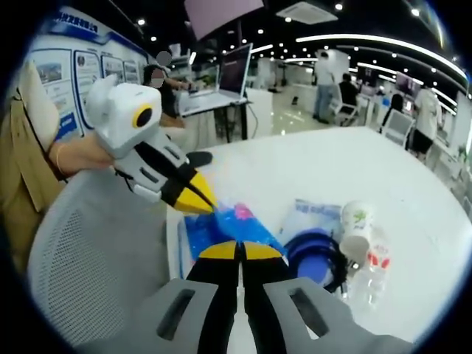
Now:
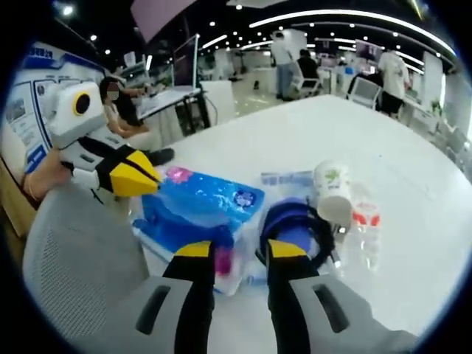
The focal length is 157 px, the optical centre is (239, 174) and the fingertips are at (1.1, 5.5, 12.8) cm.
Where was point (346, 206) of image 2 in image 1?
[365, 246]
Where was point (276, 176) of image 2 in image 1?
[309, 205]
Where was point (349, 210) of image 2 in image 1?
[366, 250]
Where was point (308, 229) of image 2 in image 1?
[327, 260]
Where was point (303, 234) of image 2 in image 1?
[323, 264]
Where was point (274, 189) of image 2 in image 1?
[305, 217]
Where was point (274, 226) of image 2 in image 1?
[300, 252]
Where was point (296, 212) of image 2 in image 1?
[320, 242]
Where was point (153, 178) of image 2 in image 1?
[210, 204]
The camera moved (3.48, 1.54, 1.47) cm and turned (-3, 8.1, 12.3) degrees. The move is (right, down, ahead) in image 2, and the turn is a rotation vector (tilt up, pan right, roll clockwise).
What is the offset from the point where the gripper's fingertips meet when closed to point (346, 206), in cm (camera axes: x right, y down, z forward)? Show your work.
Match in image 1: (365, 246)
Lens distortion: too large to triangulate
Depth by eye ≈ 17.1 cm
Right of the camera ≈ 14.4 cm
Down from the camera ≈ 4.3 cm
Offset = (right, down, depth) − fingertips = (14.4, 4.3, 17.1) − (1.1, 5.5, 12.8) = (13.3, -1.2, 4.3) cm
Would the fingertips close on that exact spot? no
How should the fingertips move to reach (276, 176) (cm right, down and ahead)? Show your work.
Match in image 1: (309, 205)
Lens distortion: too large to triangulate
Depth by eye ≈ 28.5 cm
Right of the camera ≈ 7.0 cm
Down from the camera ≈ 0.5 cm
Offset = (right, down, depth) − fingertips = (7.0, 0.5, 28.5) − (1.1, 5.5, 12.8) = (5.9, -5.0, 15.7) cm
Would the fingertips close on that exact spot? no
